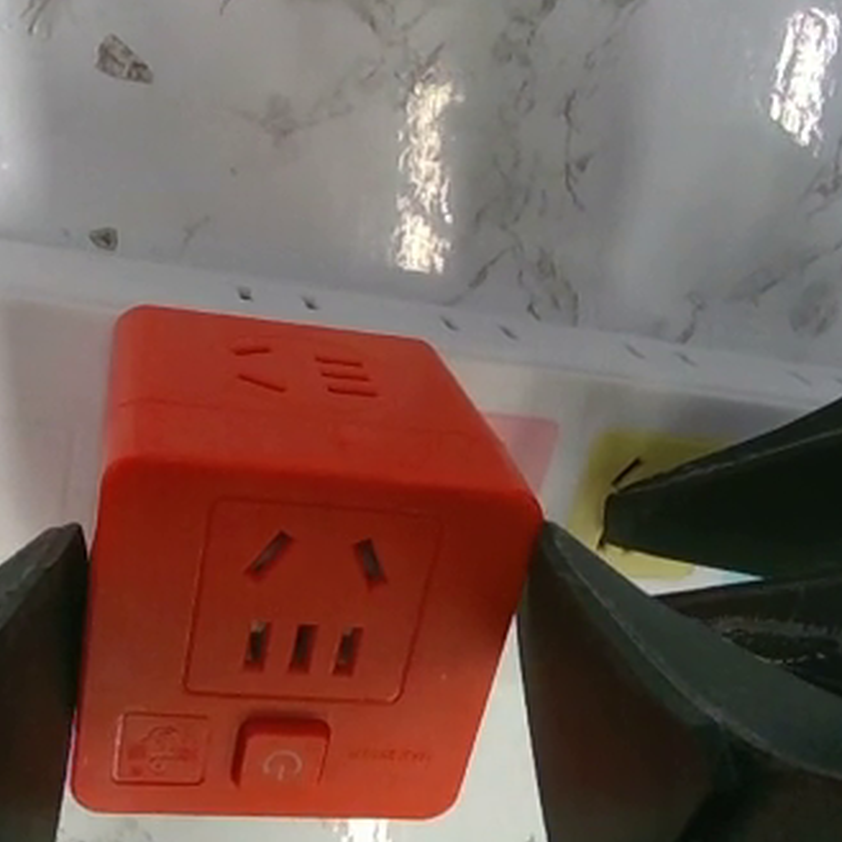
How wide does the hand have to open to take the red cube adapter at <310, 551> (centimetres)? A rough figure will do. 6 centimeters
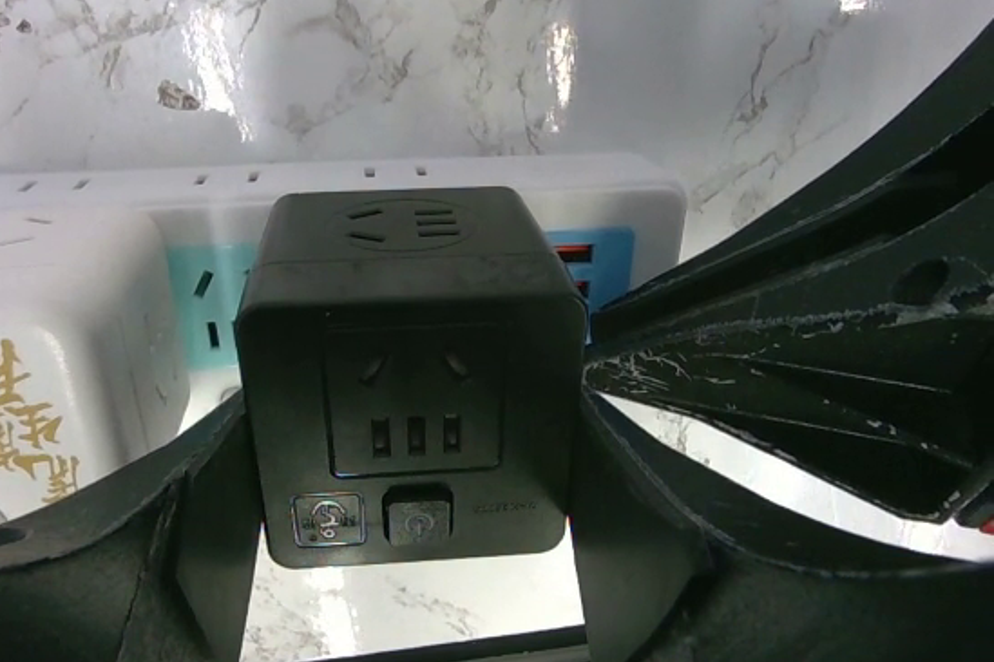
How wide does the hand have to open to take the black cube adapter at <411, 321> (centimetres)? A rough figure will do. 6 centimeters
